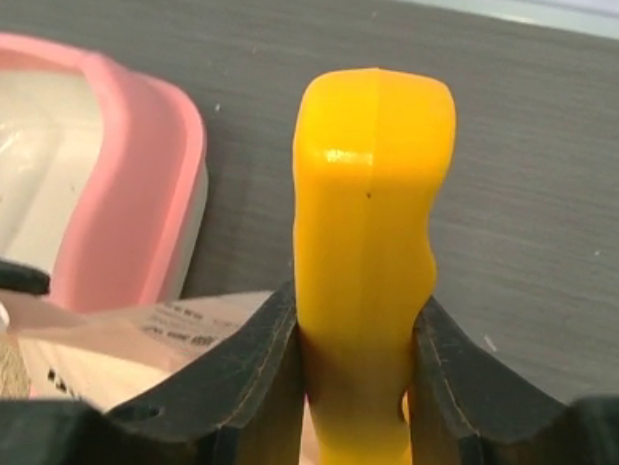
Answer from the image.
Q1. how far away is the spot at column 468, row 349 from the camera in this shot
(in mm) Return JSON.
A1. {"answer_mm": 100}

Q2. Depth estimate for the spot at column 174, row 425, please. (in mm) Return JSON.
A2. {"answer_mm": 70}

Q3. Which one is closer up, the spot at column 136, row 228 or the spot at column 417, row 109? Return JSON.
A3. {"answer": "spot at column 417, row 109"}

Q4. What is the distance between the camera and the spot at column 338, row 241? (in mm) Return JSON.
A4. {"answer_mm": 92}

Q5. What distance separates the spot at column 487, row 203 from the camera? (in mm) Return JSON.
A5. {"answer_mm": 479}

